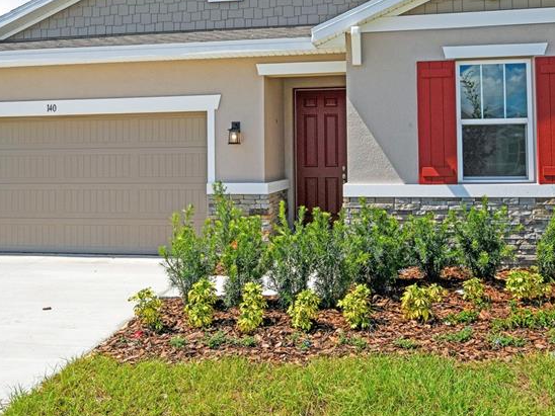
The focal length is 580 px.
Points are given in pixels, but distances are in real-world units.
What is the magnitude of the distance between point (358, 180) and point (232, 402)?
433 centimetres

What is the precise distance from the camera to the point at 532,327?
4.83 m

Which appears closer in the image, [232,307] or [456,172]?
[232,307]

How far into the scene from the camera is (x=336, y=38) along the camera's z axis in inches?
296

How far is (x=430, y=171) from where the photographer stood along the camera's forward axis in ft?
23.6

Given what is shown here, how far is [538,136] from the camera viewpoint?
700cm

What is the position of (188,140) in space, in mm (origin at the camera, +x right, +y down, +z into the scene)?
(-1327, -1026, 8677)

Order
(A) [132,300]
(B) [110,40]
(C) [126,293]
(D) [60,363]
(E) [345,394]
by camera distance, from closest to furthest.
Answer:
(E) [345,394]
(D) [60,363]
(A) [132,300]
(C) [126,293]
(B) [110,40]

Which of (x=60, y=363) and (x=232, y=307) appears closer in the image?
(x=60, y=363)

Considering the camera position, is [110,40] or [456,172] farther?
[110,40]

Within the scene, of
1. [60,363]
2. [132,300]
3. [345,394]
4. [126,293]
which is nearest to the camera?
[345,394]

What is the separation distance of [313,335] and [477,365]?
131 cm

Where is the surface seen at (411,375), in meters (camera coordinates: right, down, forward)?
(0.89, 1.11, 3.91)

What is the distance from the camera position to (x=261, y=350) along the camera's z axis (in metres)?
4.55

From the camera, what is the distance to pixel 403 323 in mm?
5042

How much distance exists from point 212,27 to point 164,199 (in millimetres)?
3787

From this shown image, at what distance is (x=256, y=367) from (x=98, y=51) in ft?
19.7

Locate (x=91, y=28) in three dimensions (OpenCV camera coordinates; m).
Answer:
(-3.63, -3.51, 11.20)

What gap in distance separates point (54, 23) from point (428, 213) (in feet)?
28.1

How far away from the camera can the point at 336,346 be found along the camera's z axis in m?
4.57

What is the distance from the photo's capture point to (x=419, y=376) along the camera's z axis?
390 centimetres

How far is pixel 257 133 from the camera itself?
838 cm

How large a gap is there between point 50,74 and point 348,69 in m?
4.68
